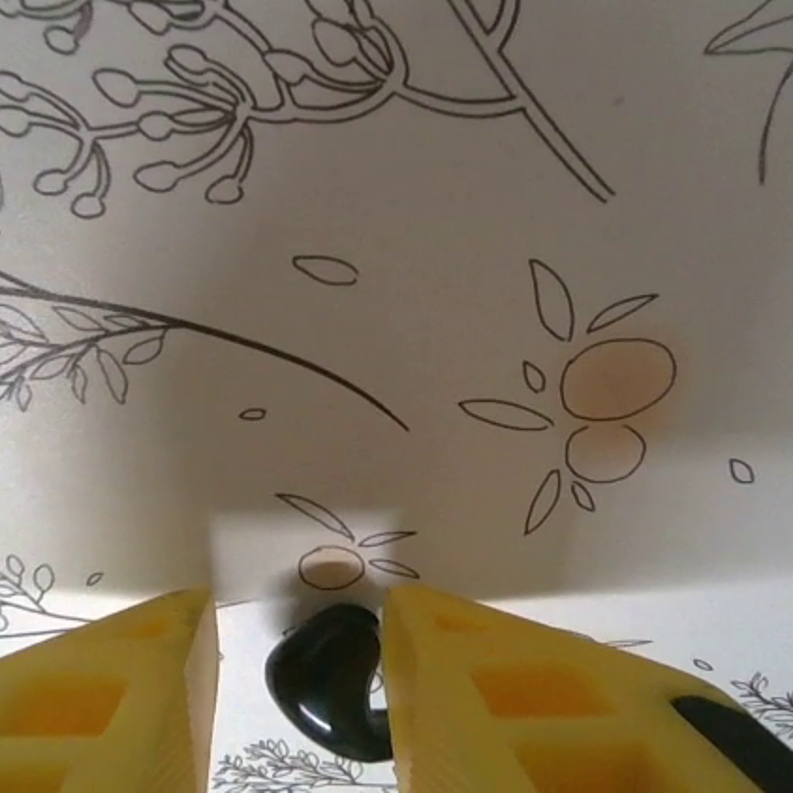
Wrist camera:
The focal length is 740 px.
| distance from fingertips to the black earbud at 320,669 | 0.8 cm |
